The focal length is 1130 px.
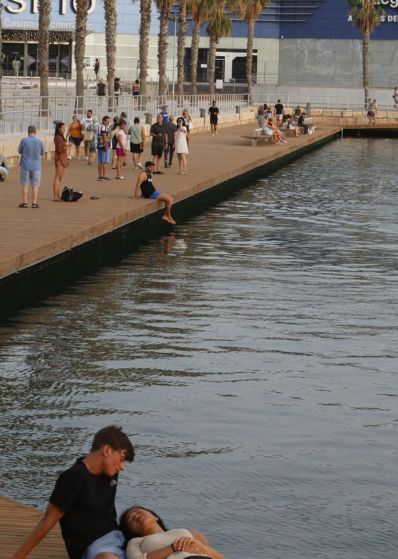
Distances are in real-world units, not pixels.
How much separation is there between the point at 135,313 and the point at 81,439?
5932mm

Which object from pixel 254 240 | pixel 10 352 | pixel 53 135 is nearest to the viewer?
pixel 10 352

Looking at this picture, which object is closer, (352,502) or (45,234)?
(352,502)

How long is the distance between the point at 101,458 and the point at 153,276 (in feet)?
42.9

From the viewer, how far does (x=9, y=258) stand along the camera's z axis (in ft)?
53.6

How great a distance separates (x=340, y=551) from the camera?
26.2 ft

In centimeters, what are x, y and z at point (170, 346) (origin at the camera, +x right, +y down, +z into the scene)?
(-36, 83, 1407)

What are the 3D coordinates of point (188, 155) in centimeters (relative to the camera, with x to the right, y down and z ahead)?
(-37, -452, 4092)

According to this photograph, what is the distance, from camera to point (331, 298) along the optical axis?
1754 cm

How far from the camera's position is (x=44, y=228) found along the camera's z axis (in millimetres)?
20035

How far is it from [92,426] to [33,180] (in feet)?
42.1

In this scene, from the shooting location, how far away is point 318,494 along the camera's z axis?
907cm

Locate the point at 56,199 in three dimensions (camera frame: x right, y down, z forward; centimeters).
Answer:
(-318, -180, 2508)

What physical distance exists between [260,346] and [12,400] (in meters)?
3.83

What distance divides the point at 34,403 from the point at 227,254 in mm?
10622

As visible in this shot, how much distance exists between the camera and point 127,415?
1109cm

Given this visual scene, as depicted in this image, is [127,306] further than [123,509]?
Yes

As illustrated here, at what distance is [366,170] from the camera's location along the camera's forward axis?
4325 cm

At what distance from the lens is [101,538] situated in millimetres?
6245

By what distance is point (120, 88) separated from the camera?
7216 cm

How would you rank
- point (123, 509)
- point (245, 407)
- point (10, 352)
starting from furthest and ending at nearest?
point (10, 352)
point (245, 407)
point (123, 509)

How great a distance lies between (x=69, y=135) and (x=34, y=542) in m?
29.3

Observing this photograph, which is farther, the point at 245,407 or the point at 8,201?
the point at 8,201
